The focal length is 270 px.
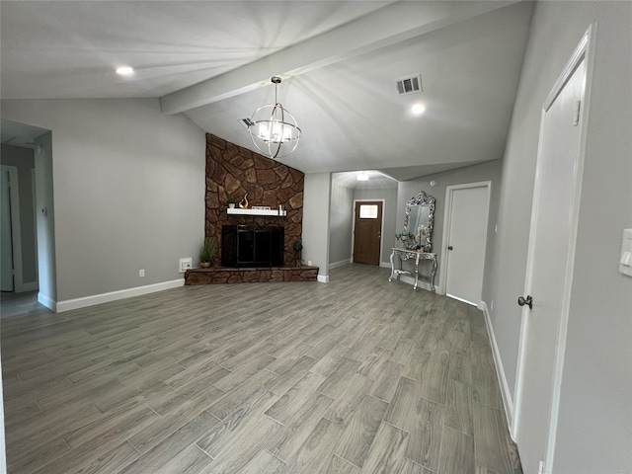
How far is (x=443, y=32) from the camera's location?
2.33 meters

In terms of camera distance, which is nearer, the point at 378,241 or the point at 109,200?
the point at 109,200

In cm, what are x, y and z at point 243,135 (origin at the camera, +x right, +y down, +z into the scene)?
(-135, -188, 499)

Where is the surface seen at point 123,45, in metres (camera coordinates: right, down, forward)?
(-1.59, -1.59, 2.23)

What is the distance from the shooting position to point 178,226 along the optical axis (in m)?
4.76

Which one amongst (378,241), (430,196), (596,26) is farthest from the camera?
(378,241)

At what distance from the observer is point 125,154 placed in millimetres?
3973

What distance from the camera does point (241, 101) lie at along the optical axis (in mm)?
3934

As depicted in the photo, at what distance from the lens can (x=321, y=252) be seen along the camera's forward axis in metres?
5.90

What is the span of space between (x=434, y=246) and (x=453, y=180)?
4.17 feet

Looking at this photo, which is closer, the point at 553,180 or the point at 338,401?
the point at 553,180

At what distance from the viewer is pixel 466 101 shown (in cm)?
301

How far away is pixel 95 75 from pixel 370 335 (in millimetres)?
4033

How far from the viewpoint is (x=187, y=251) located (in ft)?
16.3

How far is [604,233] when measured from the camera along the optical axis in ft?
2.64

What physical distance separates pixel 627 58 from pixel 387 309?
3.73m

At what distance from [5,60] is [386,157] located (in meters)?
4.38

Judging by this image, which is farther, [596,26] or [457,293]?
[457,293]

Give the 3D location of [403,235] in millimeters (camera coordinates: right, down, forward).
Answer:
(1899, -32, 5840)

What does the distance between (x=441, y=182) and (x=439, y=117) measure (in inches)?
78.8

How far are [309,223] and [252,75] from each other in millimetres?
3456

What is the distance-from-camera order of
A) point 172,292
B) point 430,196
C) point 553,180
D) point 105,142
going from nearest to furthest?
point 553,180
point 105,142
point 172,292
point 430,196

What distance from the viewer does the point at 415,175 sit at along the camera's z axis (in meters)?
5.56
